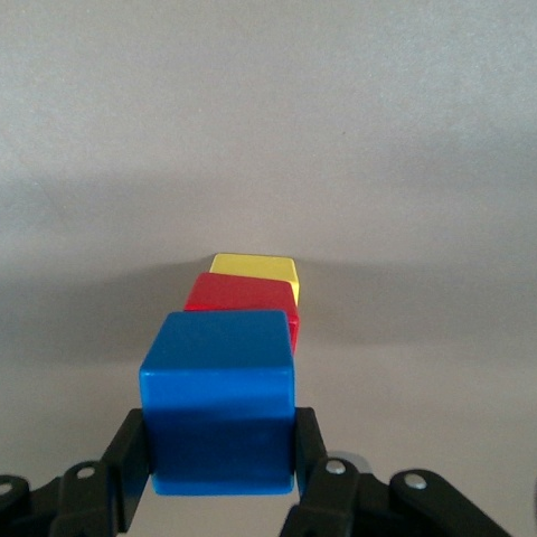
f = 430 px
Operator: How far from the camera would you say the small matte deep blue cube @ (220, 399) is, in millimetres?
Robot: 140 millimetres
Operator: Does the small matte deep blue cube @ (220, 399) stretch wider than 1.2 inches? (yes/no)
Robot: Yes
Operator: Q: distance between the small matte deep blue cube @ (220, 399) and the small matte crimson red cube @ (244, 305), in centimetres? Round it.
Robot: 6 centimetres
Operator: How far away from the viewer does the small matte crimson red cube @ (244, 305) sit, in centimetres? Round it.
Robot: 19 centimetres
